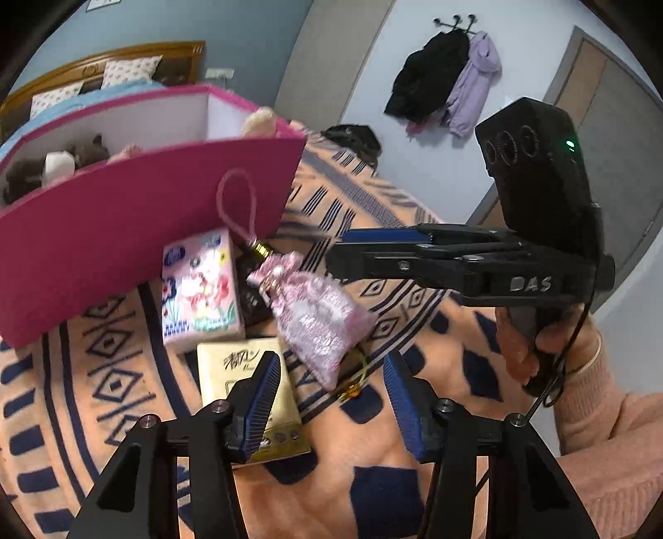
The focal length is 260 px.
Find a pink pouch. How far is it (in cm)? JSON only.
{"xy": [318, 319], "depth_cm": 15.8}
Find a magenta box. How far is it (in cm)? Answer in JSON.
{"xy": [124, 232], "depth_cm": 11.9}
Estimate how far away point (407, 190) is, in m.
1.478
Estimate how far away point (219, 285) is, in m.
0.143
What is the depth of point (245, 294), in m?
0.171
